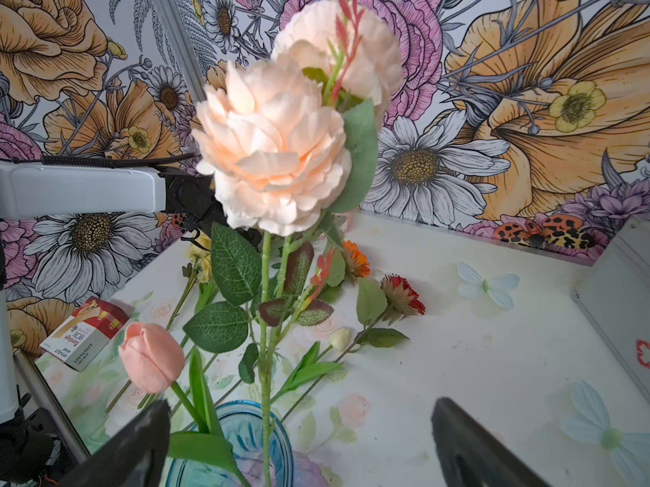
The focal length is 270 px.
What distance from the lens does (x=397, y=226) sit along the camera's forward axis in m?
0.668

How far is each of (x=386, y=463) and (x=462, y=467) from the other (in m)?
0.352

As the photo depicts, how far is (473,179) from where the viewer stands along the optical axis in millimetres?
597

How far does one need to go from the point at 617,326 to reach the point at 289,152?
0.547 metres

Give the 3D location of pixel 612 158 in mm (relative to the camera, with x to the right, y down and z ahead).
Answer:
(448, -123, 477)

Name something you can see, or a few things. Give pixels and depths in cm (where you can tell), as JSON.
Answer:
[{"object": "vase", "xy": [251, 430], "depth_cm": 22.5}, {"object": "metal case", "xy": [635, 295]}]

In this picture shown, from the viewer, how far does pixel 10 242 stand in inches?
19.74

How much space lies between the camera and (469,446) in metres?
0.075

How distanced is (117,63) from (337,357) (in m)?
0.789

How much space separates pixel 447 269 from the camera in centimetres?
56.4

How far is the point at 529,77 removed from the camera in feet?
1.519

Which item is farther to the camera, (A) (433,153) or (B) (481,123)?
(A) (433,153)

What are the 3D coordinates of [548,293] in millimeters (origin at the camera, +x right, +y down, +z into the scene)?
(383, 82, 506)

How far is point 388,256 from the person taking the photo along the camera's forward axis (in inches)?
23.89

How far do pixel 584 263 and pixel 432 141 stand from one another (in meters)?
0.345

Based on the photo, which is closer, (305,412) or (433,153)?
(305,412)

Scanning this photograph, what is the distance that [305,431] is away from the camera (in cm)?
39.1

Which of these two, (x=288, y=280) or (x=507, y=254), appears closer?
(x=288, y=280)
